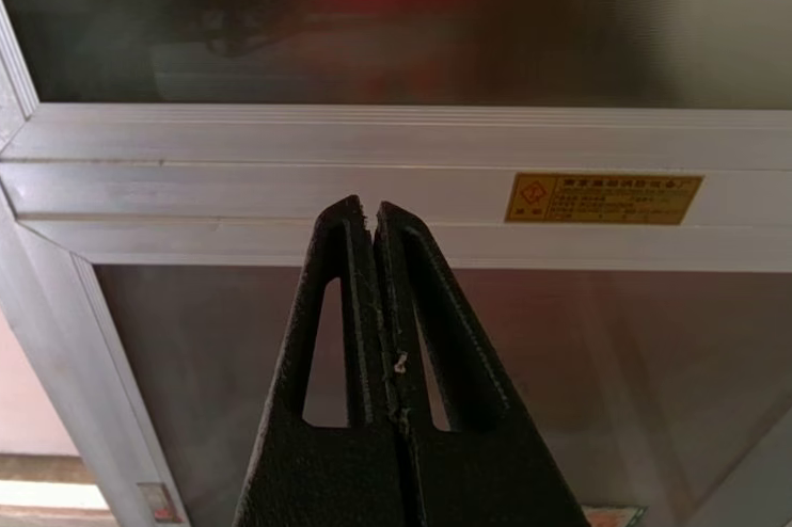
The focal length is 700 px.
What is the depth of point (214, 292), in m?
0.419
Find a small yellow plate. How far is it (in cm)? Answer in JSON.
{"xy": [603, 198], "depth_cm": 35.0}
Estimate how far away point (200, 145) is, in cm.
34.1
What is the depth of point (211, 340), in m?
0.453
